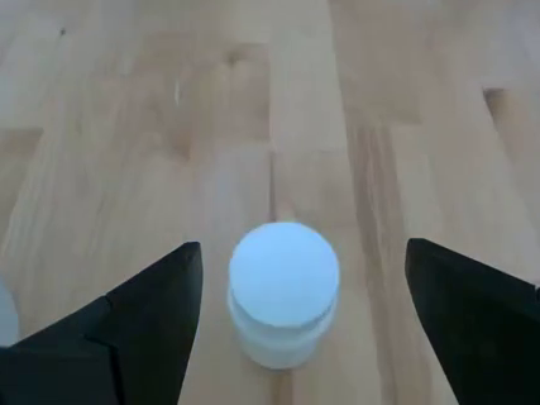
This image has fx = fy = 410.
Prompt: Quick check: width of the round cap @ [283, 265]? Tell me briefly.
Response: Close to 3.4 centimetres.

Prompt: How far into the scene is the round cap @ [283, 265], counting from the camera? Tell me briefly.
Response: 13.1 centimetres or so.

